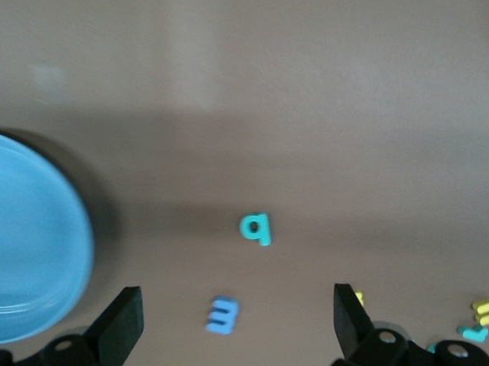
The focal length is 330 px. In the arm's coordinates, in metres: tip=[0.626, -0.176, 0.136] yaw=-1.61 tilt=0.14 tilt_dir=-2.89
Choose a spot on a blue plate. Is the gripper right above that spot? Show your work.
Blue plate: pixel (32, 250)
Where the gripper would land: (242, 202)
Error right in the picture ~ -0.196 m
Error up in the picture ~ -0.038 m
Picture right, in the arm's axes = (cos(yaw), sin(yaw)) = (cos(-1.61), sin(-1.61)) = (-0.039, -0.999)
Picture up, in the arm's axes = (-sin(yaw), cos(yaw)) = (0.999, -0.039)
Move = error right * picture right + error up * picture up = -0.196 * (-0.039, -0.999) + (-0.038) * (0.999, -0.039) = (-0.030, 0.197) m
Goal = tip + move = (0.626, -0.176) + (-0.030, 0.197) = (0.596, 0.021) m
Length of the move = sqrt((-0.030)**2 + 0.197**2) = 0.199 m
Lined up (within 0.02 m)? 0.199 >= 0.02, so no
